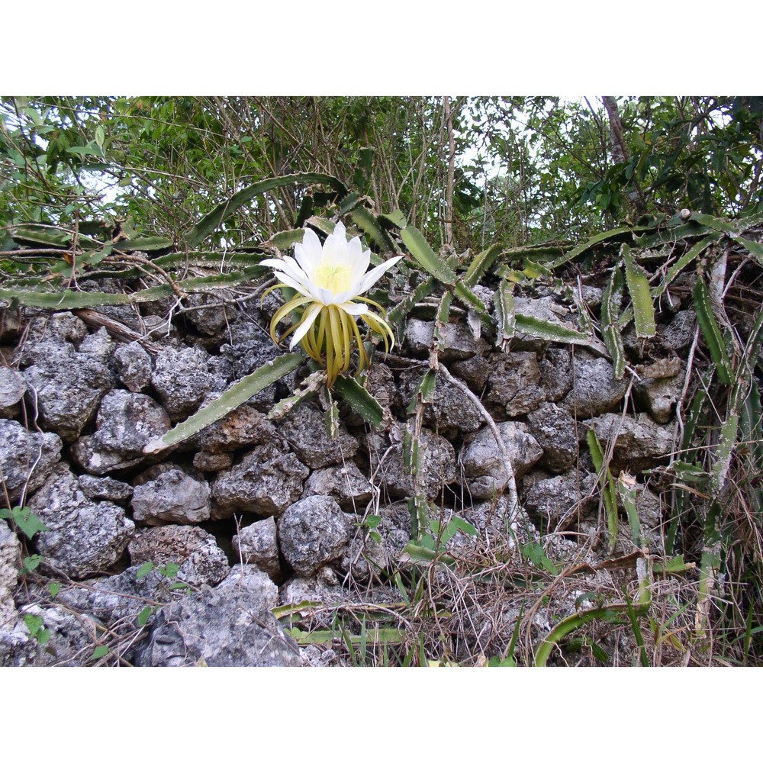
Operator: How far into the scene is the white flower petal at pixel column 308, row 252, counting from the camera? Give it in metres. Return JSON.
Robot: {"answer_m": 1.50}
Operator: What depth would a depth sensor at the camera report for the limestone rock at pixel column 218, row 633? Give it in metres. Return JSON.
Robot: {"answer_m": 1.26}
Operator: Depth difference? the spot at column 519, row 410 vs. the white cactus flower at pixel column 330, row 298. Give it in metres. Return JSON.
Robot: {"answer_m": 0.24}
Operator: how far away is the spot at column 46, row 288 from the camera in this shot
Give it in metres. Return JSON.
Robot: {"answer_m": 1.54}
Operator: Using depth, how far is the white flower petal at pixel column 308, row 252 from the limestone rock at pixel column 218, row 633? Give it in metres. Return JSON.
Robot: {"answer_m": 0.69}
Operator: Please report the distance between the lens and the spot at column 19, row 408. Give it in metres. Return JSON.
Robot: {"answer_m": 1.47}
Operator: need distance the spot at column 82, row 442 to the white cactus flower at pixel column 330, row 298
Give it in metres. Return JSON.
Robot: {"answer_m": 0.53}
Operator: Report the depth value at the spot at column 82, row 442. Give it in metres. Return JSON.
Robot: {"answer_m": 1.50}
